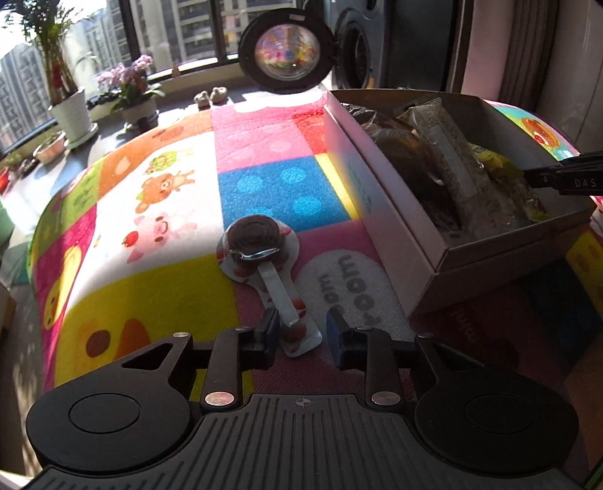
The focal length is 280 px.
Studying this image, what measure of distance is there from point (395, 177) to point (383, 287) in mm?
77

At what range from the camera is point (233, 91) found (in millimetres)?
1872

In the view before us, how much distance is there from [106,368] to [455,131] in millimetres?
239

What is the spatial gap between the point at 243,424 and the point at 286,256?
151mm

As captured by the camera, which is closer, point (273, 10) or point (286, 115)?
point (286, 115)

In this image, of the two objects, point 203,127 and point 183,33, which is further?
point 183,33

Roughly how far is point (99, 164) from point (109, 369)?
0.468 metres

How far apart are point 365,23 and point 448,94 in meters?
0.926

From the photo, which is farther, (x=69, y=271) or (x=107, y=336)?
(x=69, y=271)

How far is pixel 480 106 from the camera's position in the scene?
26.2 cm

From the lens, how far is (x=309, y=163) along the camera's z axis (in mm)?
278

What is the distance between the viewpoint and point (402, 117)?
0.673ft

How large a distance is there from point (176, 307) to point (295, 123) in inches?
10.39

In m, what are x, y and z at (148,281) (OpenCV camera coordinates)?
(-0.120, 0.025, 0.195)

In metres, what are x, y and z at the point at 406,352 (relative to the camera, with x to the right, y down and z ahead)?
(0.036, 0.036, 0.089)

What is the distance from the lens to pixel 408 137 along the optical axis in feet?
0.617

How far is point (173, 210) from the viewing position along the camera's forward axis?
24.3cm

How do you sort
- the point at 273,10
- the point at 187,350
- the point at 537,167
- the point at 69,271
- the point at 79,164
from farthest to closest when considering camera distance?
the point at 79,164, the point at 273,10, the point at 69,271, the point at 537,167, the point at 187,350

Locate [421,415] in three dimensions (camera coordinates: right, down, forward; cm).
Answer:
(2.7, 3.8, 5.2)

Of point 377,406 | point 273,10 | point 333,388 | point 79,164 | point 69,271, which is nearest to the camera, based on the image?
point 377,406

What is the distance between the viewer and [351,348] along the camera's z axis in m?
0.098

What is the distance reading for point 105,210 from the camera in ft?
1.015

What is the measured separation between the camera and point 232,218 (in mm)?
234
